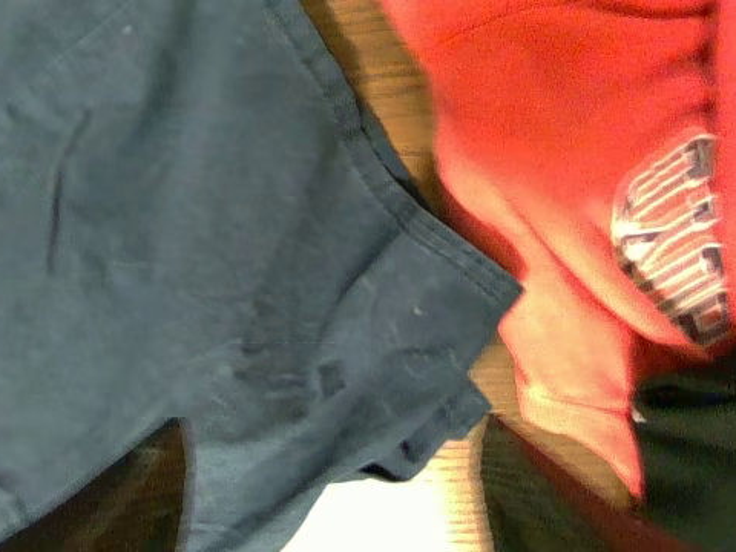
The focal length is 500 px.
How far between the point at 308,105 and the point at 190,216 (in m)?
0.076

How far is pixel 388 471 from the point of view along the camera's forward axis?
0.235 m

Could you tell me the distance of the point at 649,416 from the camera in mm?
198

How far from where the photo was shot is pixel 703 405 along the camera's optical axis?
19.0 centimetres

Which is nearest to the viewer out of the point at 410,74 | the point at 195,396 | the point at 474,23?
the point at 474,23

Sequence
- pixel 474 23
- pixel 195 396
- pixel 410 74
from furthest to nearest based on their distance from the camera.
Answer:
1. pixel 195 396
2. pixel 410 74
3. pixel 474 23

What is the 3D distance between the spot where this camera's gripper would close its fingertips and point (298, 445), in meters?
0.152

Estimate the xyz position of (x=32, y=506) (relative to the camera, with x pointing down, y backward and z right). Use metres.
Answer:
(0.124, -0.251, -0.179)

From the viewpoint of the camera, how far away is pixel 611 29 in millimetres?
201

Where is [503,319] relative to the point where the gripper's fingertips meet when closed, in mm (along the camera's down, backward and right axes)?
(-16, -125, 66)

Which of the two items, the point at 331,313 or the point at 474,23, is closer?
the point at 474,23

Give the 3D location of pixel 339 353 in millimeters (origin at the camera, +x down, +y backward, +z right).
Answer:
(36, -233, -14)

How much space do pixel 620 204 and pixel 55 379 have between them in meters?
0.278

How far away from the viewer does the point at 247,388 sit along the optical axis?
0.238 metres

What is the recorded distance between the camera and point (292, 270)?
231 millimetres

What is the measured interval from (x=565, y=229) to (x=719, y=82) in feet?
0.262

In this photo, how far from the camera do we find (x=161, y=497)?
7.6 cm

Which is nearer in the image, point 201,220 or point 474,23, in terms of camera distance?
point 474,23

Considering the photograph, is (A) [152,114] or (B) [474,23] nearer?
(B) [474,23]

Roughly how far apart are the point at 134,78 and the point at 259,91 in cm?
6.2

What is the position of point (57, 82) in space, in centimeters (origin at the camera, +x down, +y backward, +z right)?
(-9.4, -22.9, -15.1)

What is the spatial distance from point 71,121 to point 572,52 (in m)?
0.227

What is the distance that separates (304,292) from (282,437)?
0.235 feet

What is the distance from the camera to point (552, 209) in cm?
20.2

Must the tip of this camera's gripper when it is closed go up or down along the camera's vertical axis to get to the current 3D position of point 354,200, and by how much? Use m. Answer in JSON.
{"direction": "up", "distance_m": 0.069}

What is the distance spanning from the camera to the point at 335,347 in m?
0.233

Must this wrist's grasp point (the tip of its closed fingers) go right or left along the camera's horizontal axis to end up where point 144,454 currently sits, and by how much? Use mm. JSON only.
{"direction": "left", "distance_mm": 27}
